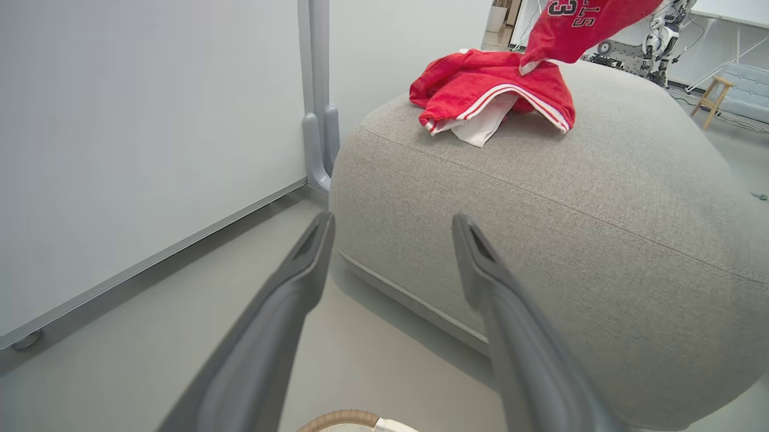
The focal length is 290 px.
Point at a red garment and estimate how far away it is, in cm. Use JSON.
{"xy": [473, 75], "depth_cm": 35.0}
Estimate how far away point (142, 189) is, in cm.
43.6
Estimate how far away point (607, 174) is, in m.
0.309
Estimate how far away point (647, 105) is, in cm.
50.0
